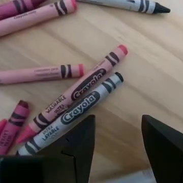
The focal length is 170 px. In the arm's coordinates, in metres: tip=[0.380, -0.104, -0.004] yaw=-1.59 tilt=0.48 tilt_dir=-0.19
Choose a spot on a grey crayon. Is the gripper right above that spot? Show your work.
Grey crayon: pixel (72, 113)
Where the gripper would land: (120, 120)
Offset right in the image ≈ -0.032 m
Offset up in the image ≈ 0.004 m
Image right, in the arm's axes = (cos(yaw), sin(yaw)) = (cos(-1.59), sin(-1.59)) = (-0.019, -1.000)
Image up, in the arm's axes = (-sin(yaw), cos(yaw)) = (1.000, -0.019)
Move = offset right * image right + offset up * image up = -0.032 * (-0.019, -1.000) + 0.004 * (1.000, -0.019) = (0.005, 0.032) m
Goal = tip + move = (0.380, -0.104) + (0.005, 0.032) = (0.385, -0.072) m
Distance to move = sqrt(0.005^2 + 0.032^2) = 0.032 m
Lined up (within 0.02 m)? 0.032 >= 0.02, so no
